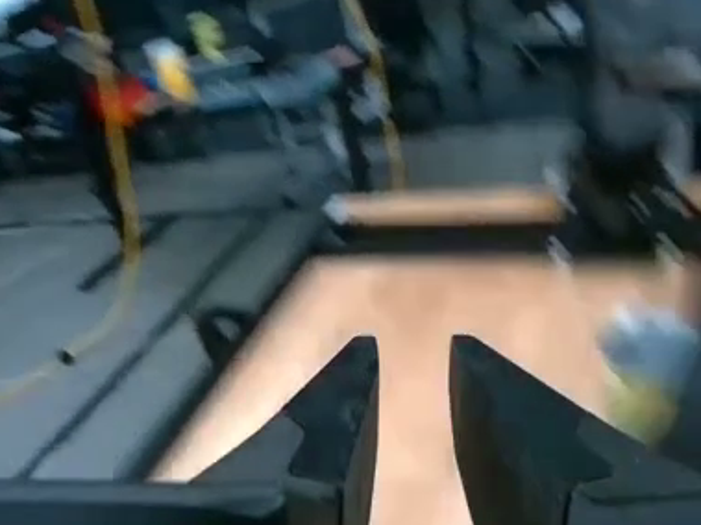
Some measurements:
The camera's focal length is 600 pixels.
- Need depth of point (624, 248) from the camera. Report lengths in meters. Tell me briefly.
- Point (624, 248) has a depth from the camera of 0.62 m.
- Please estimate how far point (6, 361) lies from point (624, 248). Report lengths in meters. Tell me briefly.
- Between point (6, 361) and point (624, 248), the distance is 2.62 m.
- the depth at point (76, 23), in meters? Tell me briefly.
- Measured from the camera, point (76, 23) is 2.34 m away.
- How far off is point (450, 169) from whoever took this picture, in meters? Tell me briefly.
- Point (450, 169) sits 3.02 m from the camera.
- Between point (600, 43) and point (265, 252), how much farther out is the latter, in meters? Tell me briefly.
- Measured from the camera, point (265, 252) sits behind point (600, 43) by 2.29 m.
